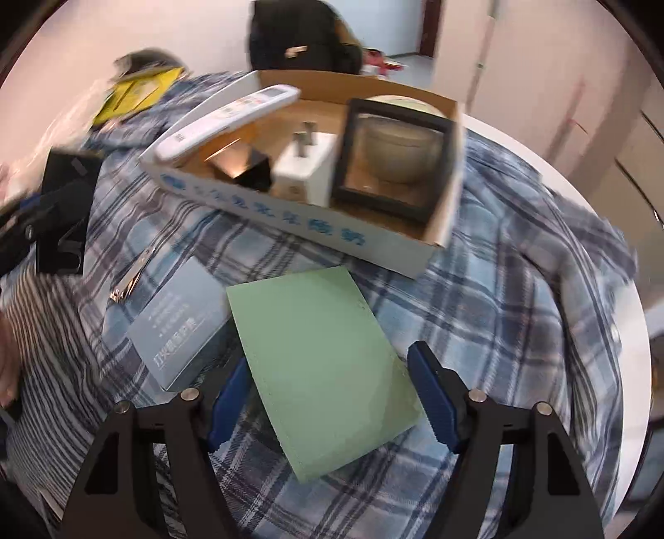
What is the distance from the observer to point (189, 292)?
0.122 metres

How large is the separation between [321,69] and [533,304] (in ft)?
4.496

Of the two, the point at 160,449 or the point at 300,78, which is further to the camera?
the point at 300,78

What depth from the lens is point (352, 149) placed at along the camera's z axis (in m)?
0.151

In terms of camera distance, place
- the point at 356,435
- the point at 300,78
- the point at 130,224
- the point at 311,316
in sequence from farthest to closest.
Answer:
the point at 300,78 > the point at 130,224 > the point at 311,316 > the point at 356,435

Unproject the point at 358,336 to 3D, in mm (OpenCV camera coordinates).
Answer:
(14, 29, 121)

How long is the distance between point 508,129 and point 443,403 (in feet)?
4.903

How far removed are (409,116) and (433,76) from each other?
1.444 metres

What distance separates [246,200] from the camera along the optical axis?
140mm

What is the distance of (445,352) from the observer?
0.125m

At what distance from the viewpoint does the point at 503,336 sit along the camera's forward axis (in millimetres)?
126

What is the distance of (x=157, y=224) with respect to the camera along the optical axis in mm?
168

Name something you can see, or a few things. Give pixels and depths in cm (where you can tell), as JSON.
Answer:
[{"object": "round white table", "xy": [623, 315]}, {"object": "metal nail clipper", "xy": [133, 278], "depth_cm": 14.3}, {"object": "green card", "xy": [324, 369], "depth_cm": 10.7}, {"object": "grey booklet", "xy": [174, 328], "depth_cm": 11.2}]

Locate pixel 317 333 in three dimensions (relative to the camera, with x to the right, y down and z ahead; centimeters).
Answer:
(-0.6, 2.6, 11.7)

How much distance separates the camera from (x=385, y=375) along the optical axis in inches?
4.43

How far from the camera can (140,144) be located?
23.2 centimetres

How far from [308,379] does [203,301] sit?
6.6 centimetres

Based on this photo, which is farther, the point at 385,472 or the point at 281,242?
the point at 281,242
